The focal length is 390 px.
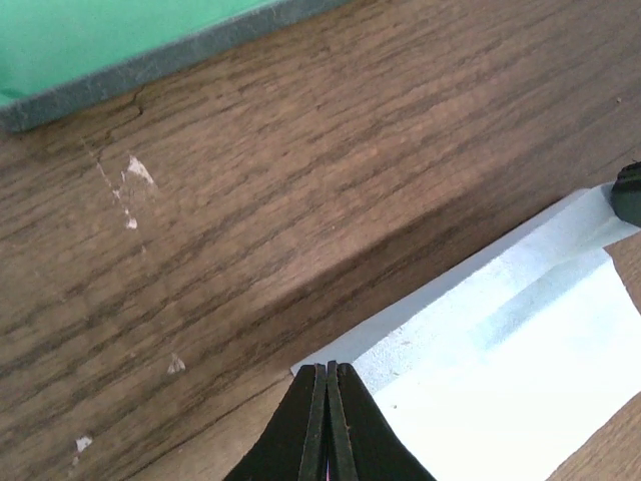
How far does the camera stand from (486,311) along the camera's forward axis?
0.119 meters

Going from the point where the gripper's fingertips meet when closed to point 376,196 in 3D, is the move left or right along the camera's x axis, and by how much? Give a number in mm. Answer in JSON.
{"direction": "right", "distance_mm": 18}

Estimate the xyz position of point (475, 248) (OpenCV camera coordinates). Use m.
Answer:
(0.059, 0.002, 0.152)

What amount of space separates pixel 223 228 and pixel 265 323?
1.36 inches

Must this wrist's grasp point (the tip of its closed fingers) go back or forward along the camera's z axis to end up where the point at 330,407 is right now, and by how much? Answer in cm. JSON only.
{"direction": "back", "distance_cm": 2.3}

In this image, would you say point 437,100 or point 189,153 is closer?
point 189,153

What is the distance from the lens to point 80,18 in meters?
0.127

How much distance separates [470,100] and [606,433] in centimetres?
14.6

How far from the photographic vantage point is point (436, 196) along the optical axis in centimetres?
15.1

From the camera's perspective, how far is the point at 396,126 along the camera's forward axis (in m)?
0.150

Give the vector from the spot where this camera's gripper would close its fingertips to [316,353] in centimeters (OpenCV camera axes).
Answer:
(-0.3, 0.1, 3.5)

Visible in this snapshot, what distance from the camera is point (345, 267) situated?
5.51 inches

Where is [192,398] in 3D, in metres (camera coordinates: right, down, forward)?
(-0.042, 0.049, 0.124)

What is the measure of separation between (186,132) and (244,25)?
0.040 metres

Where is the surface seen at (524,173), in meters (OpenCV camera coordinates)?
(0.082, -0.029, 0.161)

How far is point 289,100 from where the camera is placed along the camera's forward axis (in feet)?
0.465

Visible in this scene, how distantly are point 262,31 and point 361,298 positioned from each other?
0.326ft

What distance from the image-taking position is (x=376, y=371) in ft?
0.357

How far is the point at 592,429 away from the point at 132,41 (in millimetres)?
224

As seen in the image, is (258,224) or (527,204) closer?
(258,224)

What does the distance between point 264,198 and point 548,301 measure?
118 mm

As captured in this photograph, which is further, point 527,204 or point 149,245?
point 527,204

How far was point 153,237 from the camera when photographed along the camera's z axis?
0.127m

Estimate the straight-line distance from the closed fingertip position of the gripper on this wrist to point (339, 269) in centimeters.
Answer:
5.1

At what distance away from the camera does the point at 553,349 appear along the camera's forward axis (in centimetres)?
15.4
